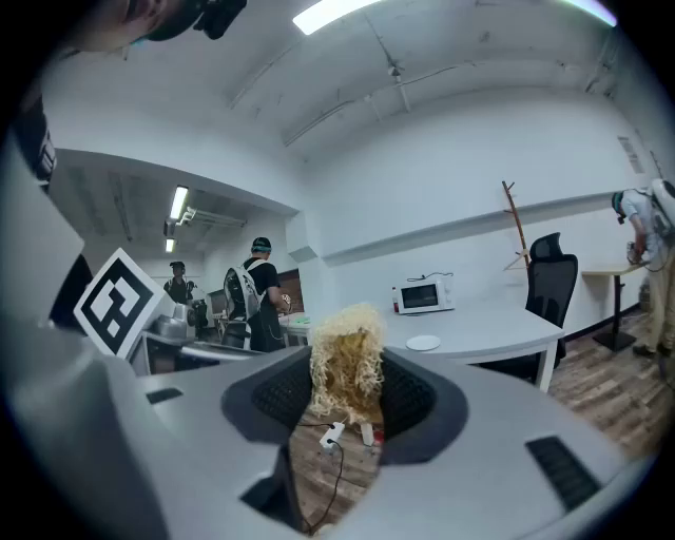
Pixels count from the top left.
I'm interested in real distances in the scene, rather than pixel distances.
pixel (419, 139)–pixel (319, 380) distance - 222 centimeters.
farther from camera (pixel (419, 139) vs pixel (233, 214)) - Pixel (233, 214).
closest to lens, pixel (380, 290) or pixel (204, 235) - Pixel (380, 290).
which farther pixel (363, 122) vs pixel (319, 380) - Pixel (363, 122).
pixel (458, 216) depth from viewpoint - 127 centimeters.
